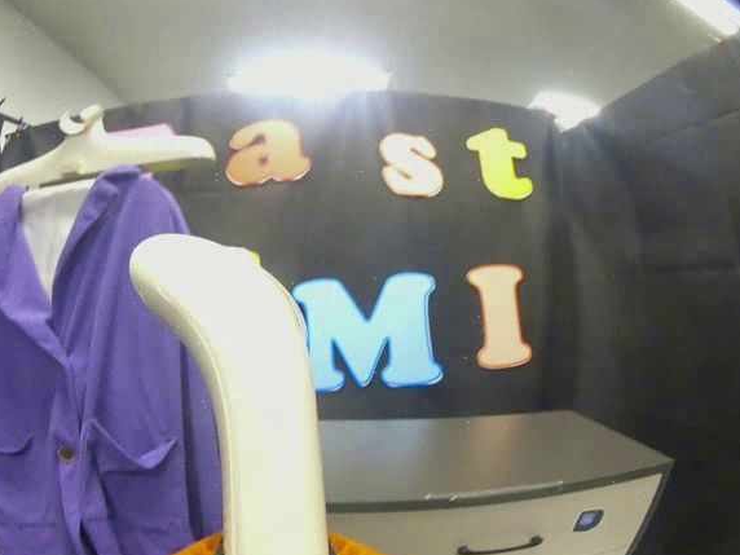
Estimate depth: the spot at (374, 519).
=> 370 millimeters.
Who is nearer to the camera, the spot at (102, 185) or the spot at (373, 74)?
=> The spot at (102, 185).
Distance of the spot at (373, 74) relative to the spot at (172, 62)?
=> 1722 millimeters.
